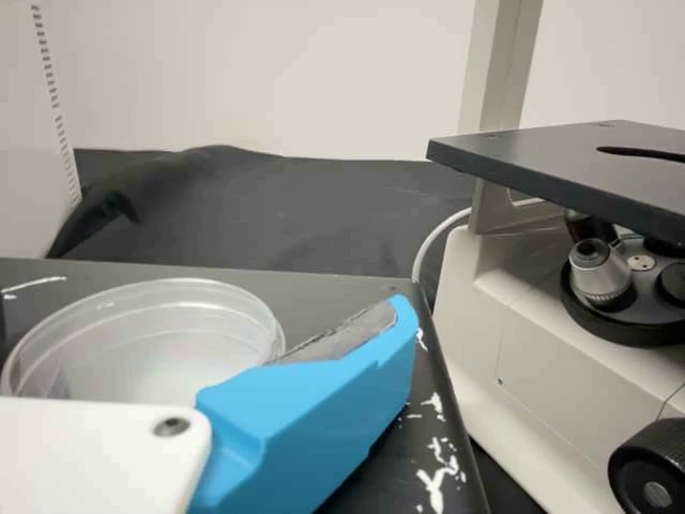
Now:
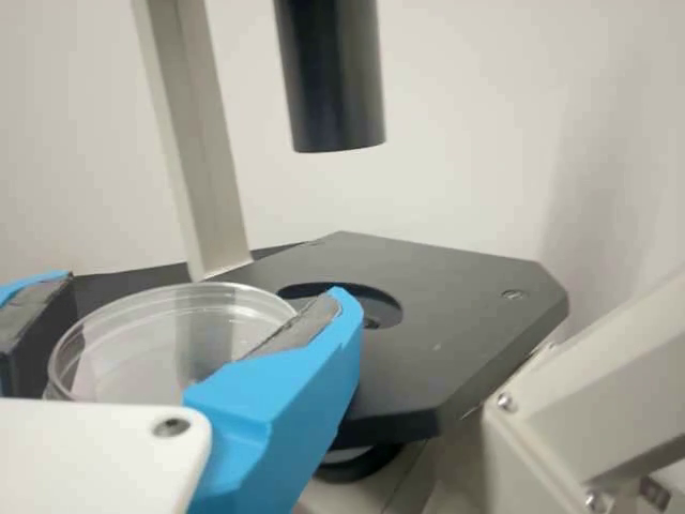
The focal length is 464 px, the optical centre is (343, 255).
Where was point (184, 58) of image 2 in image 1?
out of view
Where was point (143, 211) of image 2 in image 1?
[323, 101]
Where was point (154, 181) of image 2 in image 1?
[340, 72]
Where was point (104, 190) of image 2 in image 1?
[293, 73]
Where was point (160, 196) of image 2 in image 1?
[341, 88]
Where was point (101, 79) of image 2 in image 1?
out of view
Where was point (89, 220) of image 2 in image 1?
[274, 100]
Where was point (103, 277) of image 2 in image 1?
[277, 158]
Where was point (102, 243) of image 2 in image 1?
[280, 125]
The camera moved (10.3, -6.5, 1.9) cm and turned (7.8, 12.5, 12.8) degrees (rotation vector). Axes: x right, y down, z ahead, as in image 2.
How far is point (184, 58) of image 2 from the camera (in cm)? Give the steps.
Same point in image 1: out of view, so can't triangulate
Depth ≈ 29.9 cm
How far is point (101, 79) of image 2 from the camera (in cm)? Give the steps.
Same point in image 1: out of view, so can't triangulate
Depth ≈ 93.4 cm
